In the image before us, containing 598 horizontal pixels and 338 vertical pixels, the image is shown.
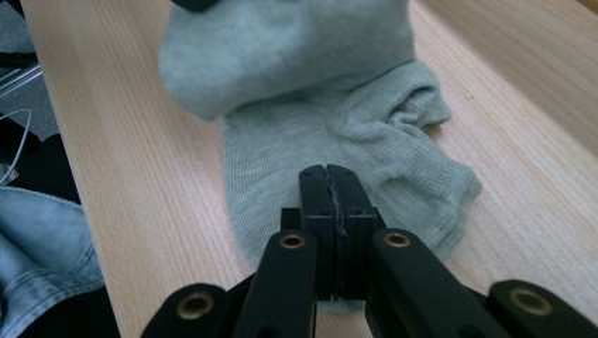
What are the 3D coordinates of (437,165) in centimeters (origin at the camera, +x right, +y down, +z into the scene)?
(4.1, -0.1, 9.1)

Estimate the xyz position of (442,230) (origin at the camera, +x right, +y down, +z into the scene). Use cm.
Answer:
(4.2, 1.8, 8.9)

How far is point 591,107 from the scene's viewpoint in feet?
0.351

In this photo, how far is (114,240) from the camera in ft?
0.413

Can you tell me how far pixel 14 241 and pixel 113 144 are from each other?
0.570 feet

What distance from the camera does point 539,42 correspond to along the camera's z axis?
4.63 inches

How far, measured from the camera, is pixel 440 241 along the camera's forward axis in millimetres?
91

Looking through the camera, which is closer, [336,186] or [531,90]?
[336,186]

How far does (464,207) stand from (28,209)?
11.85 inches

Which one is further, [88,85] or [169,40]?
[88,85]

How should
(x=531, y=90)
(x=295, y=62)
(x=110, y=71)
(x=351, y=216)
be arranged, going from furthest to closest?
(x=110, y=71), (x=531, y=90), (x=295, y=62), (x=351, y=216)

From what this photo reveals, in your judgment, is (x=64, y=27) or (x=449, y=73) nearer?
(x=449, y=73)

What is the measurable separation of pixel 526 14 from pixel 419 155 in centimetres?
8.6

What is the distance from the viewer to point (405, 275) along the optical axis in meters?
0.052

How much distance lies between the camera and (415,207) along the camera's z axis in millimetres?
93

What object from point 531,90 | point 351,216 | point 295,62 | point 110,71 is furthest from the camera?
point 110,71

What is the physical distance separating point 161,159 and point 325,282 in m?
0.097

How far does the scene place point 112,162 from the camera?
13.8 cm

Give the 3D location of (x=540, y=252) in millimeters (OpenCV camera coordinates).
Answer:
(76, 27, 96)

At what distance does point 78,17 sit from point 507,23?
0.218m

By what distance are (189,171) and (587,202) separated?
0.467 ft

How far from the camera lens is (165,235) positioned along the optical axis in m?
0.122

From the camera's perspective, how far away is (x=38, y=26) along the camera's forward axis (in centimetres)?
17.8
